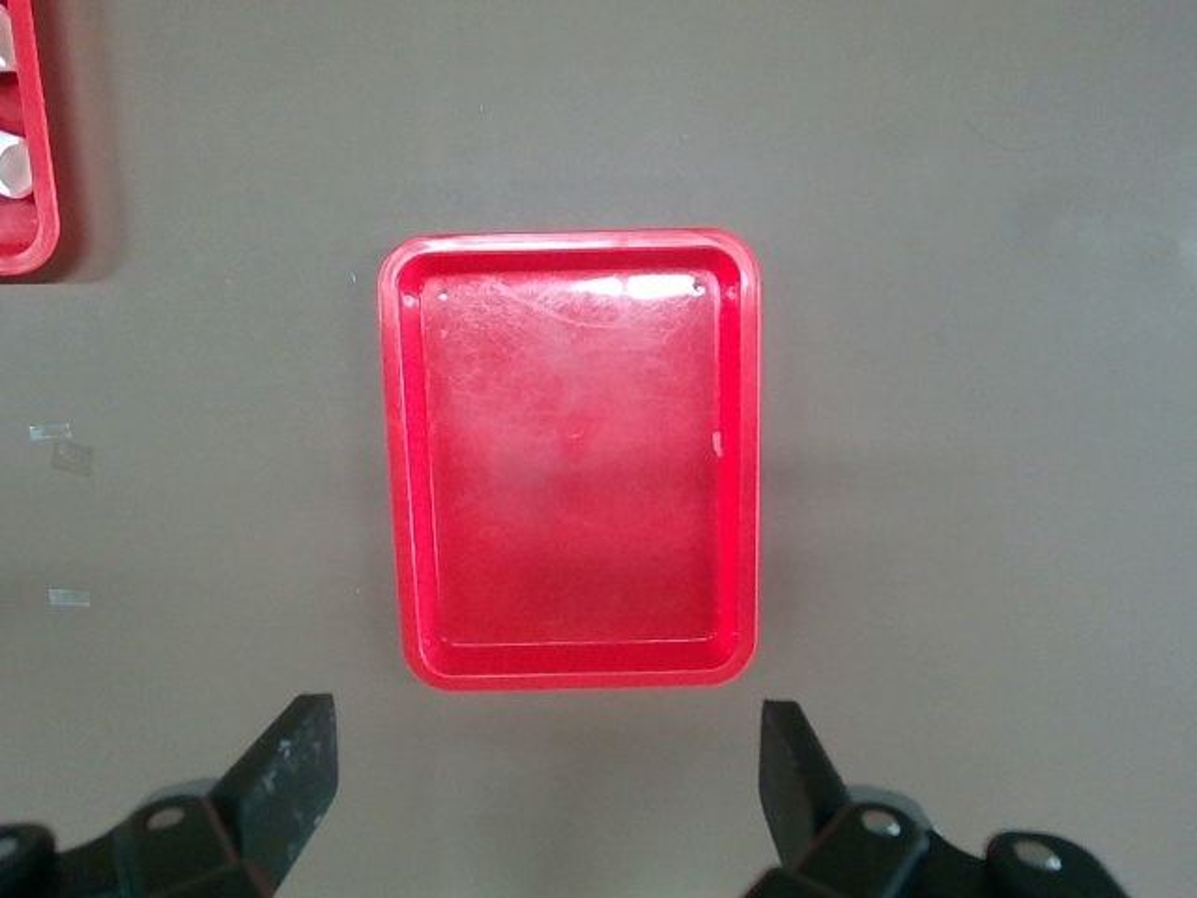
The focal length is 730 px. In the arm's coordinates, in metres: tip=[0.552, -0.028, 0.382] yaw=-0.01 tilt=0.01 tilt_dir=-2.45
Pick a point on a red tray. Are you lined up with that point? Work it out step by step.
Red tray: pixel (571, 468)
Going straight down, the gripper lands at: (588, 468)
Offset right in the image ≈ -0.012 m
Offset up in the image ≈ 0.000 m
Image right, in the arm's axes = (cos(yaw), sin(yaw)) = (cos(-0.01), sin(-0.01)) = (1.000, -0.010)
Image up, in the arm's axes = (-sin(yaw), cos(yaw)) = (0.010, 1.000)
Move = offset right × image right + offset up × image up = -0.012 × (1.000, -0.010) + 0.000 × (0.010, 1.000) = (-0.012, 0.000) m
Target = tip + move = (0.552, -0.028) + (-0.012, 0.000) = (0.540, -0.028) m
Length of the move = √((-0.012)² + 0.000²) = 0.012 m
Lined up (within 0.02 m)? 0.012 < 0.02, so yes
